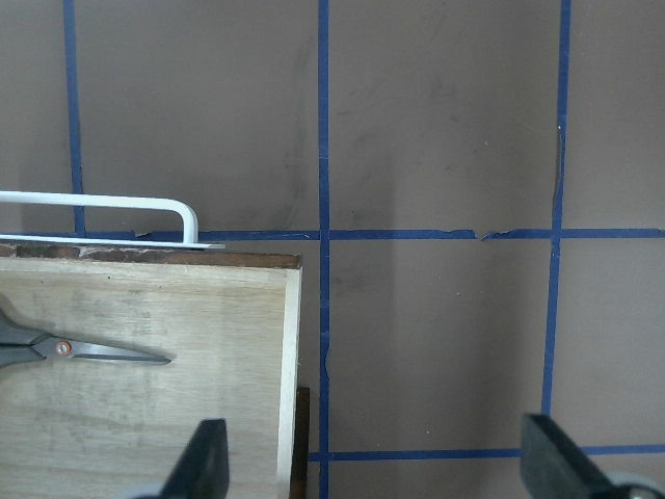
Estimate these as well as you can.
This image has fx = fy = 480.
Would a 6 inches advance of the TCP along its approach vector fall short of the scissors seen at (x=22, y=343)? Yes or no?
Yes.

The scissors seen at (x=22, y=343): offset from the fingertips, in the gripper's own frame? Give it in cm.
Shift 24.3 centimetres to the left, 2.9 centimetres down and 19.3 centimetres forward.

